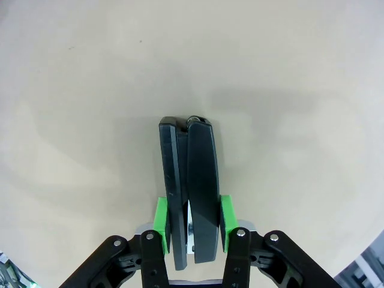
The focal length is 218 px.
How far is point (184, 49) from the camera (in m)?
0.142
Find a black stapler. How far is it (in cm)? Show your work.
Pixel: (190, 180)
Edge pixels: (166, 193), (218, 187)
Size in the image = sqrt((218 - 166)^2 + (193 - 187)^2) = 52 px
True size: about 3.2 cm
Distance from the camera = focal length * true size / size in the image = 218 * 3.2 / 52 = 13.4 cm
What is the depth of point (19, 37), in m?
0.139
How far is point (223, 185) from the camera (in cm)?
16.9
